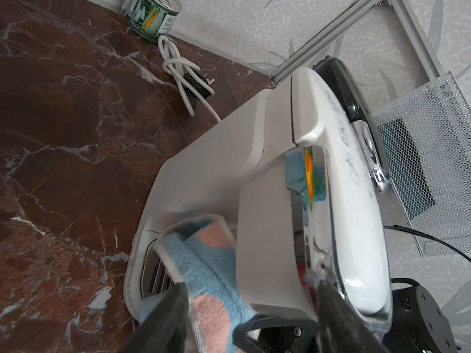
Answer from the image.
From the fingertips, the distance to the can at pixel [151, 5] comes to 39.9 cm.
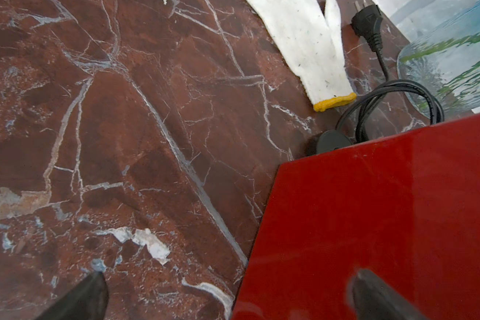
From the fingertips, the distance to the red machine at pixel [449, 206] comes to 11.0 cm.
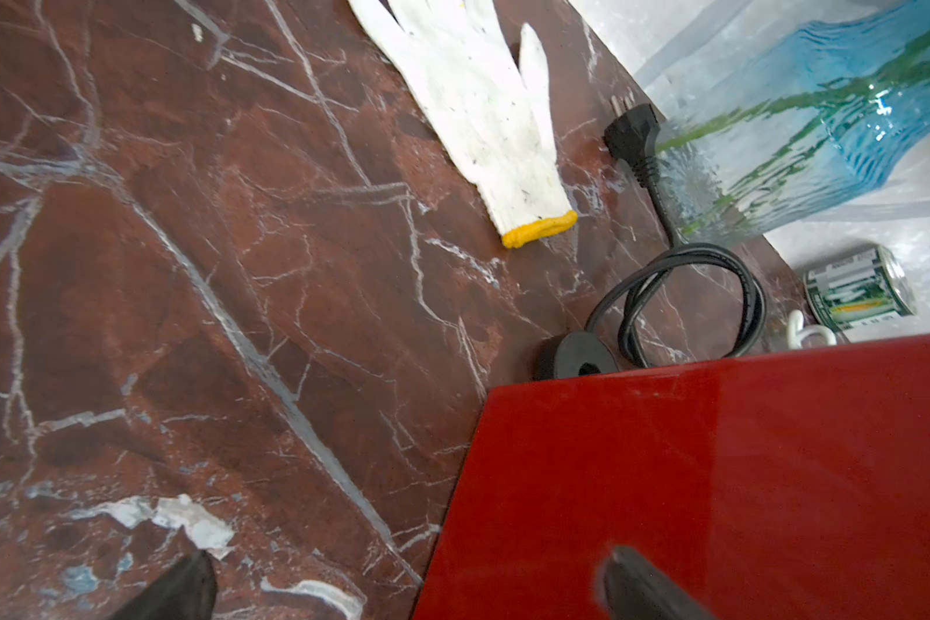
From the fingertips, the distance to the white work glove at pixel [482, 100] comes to 27.0 cm.
